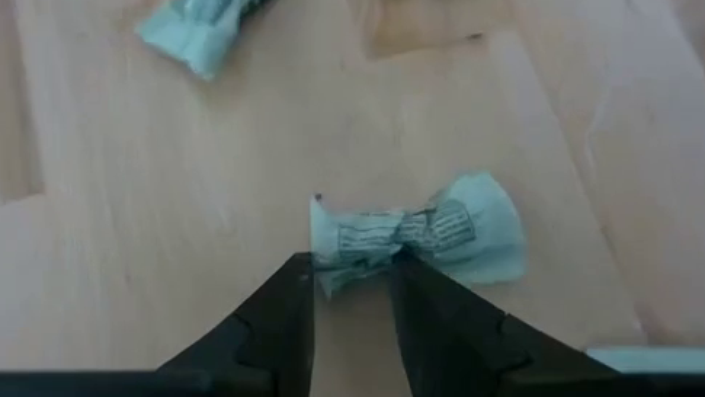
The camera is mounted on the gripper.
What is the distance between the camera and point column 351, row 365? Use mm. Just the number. 109
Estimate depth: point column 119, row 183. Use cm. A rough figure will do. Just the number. 11
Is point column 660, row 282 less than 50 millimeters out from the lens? No
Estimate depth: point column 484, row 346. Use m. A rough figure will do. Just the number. 0.07
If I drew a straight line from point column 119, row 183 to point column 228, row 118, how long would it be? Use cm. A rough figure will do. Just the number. 3
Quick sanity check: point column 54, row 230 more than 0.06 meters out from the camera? Yes
